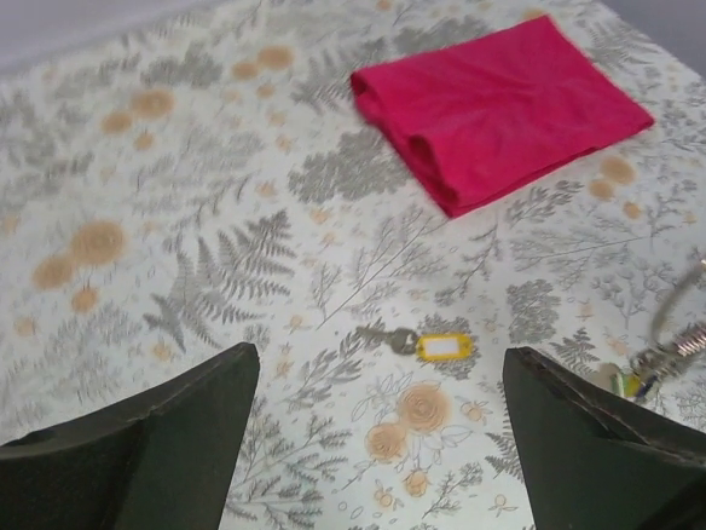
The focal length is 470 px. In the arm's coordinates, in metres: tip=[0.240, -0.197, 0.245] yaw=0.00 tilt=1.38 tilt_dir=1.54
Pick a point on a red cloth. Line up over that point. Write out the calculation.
Red cloth: at (481, 115)
Spot straight below the gripper: (341, 470)
Error right in the picture ≈ 0.131 m
Error up in the picture ≈ 0.357 m
Picture right, in the arm's axes = (cos(yaw), sin(yaw)) = (cos(0.00), sin(0.00)) = (1.000, 0.000)
Picture up, in the arm's axes = (-sin(yaw), cos(yaw)) = (0.000, 1.000)
Move = error right × picture right + error up × picture up = 0.131 × (1.000, 0.000) + 0.357 × (0.000, 1.000) = (0.131, 0.357) m
New position = tip + move = (0.240, -0.197) + (0.131, 0.357) = (0.371, 0.160) m
Distance to move = √(0.131² + 0.357²) = 0.380 m
Lined up to begin with (within 0.02 m)? 0.380 ≥ 0.02, so no
